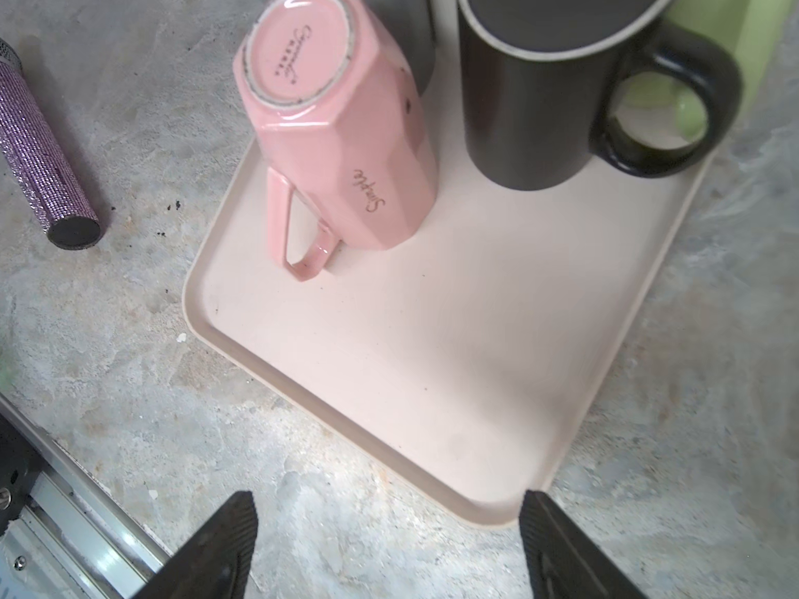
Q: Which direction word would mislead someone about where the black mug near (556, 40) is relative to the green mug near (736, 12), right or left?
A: Right.
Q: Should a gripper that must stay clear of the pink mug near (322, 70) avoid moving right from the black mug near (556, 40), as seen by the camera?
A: No.
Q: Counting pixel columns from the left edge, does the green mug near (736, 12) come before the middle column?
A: No.
